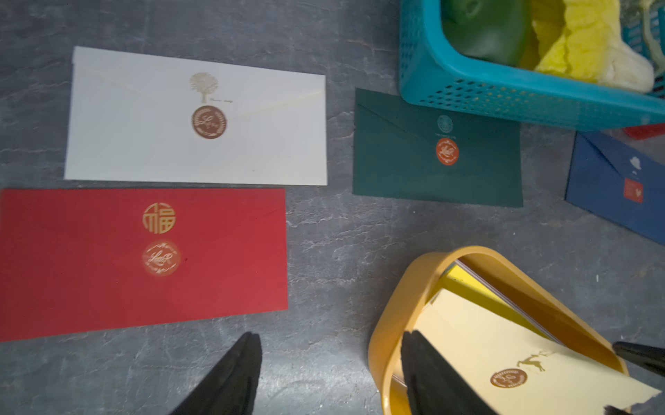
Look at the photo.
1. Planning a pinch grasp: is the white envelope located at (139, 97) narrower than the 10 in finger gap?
yes
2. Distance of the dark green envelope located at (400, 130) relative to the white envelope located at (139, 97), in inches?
roughly 10.0 in
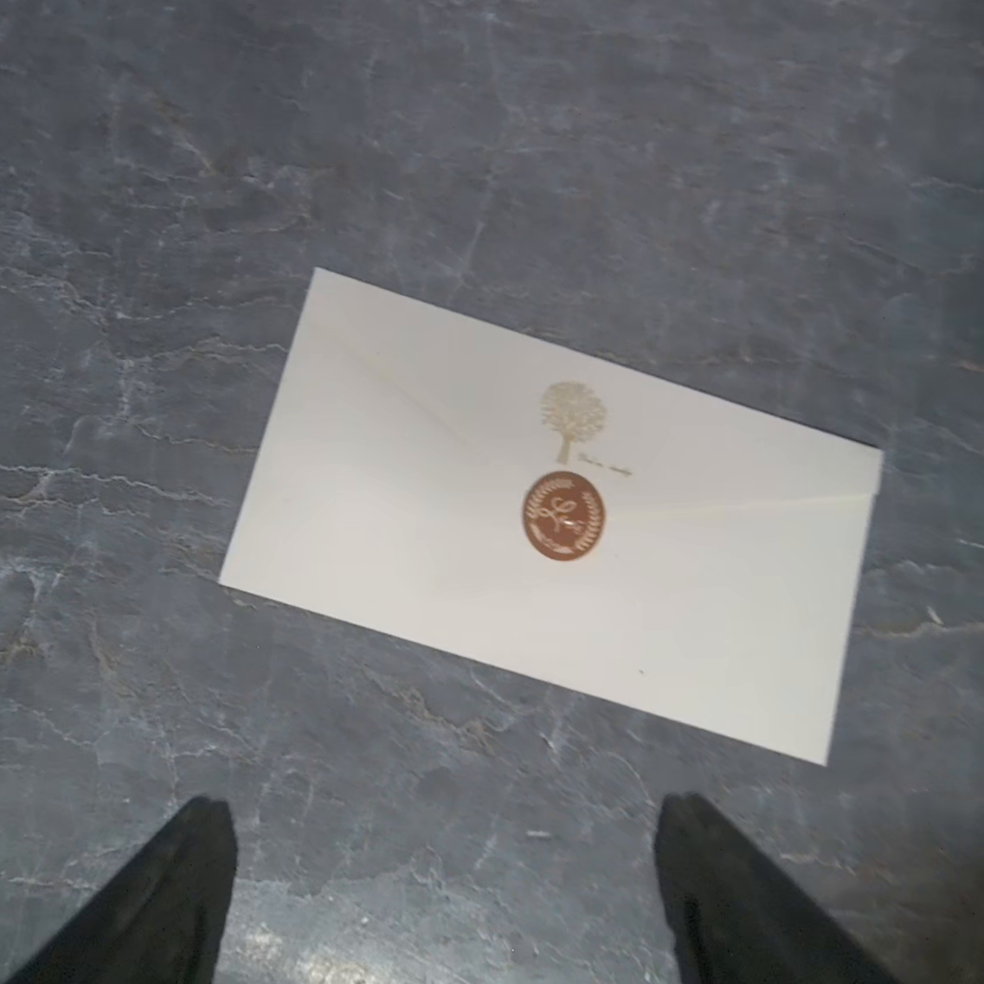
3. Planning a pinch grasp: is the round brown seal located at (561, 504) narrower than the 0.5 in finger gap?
no
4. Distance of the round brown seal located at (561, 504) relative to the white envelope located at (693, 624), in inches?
roughly 2.4 in
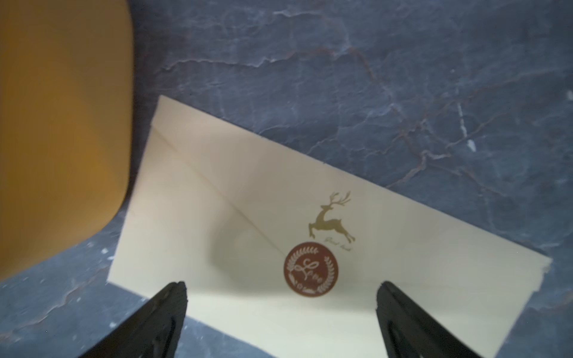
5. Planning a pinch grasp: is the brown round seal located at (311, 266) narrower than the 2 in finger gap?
yes
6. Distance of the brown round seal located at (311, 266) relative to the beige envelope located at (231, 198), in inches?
roughly 2.3 in
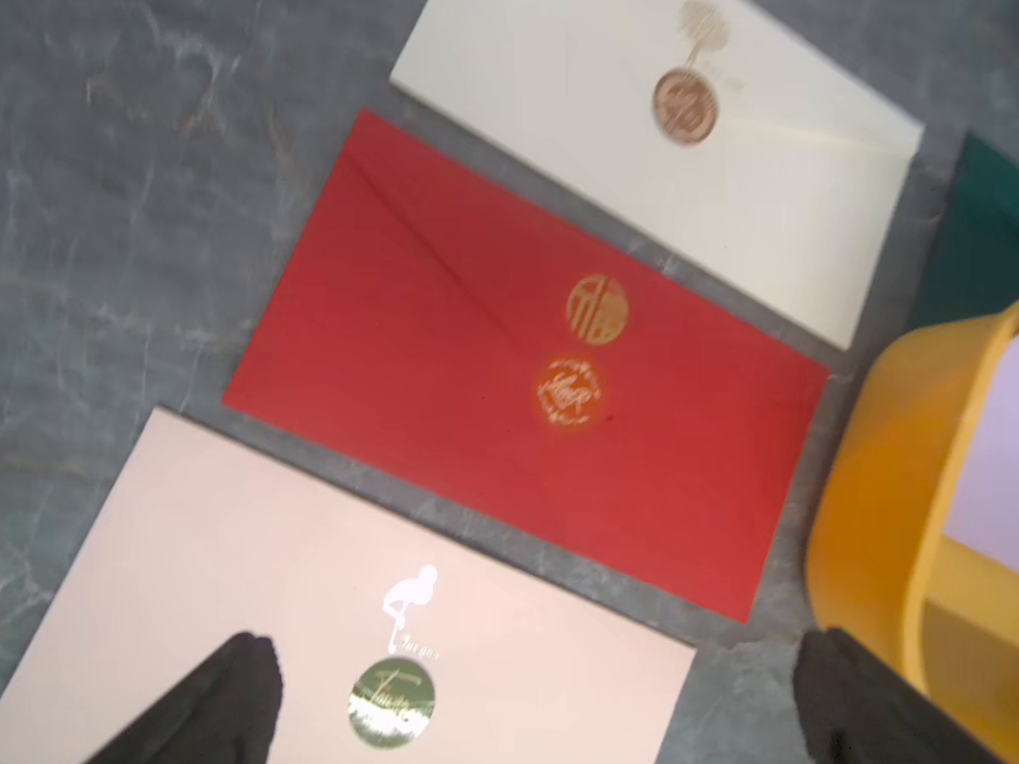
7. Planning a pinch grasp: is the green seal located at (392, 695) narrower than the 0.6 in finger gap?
no
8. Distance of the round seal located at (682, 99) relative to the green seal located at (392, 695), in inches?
roughly 9.7 in
